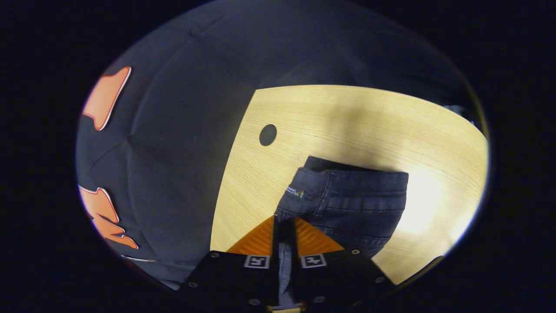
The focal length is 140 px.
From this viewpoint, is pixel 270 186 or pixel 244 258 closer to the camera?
pixel 244 258

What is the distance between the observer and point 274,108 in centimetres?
34.7

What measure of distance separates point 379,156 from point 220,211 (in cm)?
48.2

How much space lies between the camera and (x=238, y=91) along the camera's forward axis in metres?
0.375

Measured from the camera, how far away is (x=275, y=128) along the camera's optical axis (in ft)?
1.072

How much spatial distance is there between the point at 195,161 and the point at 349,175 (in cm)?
38.4

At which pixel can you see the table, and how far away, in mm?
(347, 118), 216 mm

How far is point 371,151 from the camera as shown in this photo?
180 millimetres

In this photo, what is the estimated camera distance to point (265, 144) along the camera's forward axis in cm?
33.7

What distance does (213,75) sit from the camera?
28.8 centimetres

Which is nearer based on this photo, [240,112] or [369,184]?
[369,184]

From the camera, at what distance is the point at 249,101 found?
424 mm

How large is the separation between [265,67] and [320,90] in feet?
0.928

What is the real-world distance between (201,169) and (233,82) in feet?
1.033

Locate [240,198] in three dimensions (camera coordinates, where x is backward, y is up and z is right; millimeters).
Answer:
(-360, -117, -103)

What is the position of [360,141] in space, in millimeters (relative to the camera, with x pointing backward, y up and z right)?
(-195, 33, 132)

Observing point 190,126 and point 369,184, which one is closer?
point 369,184

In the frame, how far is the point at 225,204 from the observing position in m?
0.409
